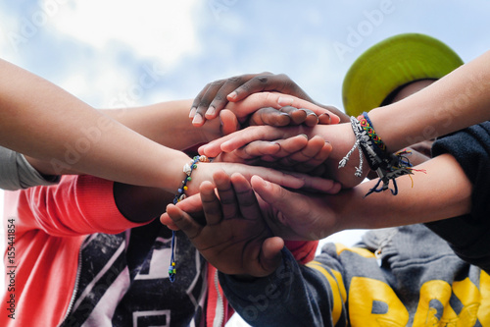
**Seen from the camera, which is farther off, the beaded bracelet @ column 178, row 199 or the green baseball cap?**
The green baseball cap

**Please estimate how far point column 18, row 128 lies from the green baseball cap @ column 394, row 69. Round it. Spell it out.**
Sixty-eight centimetres

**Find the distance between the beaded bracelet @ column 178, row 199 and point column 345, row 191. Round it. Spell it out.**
Seventeen centimetres

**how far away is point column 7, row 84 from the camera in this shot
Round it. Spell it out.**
Fifty-six centimetres

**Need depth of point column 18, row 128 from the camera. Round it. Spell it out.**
Fifty-six centimetres

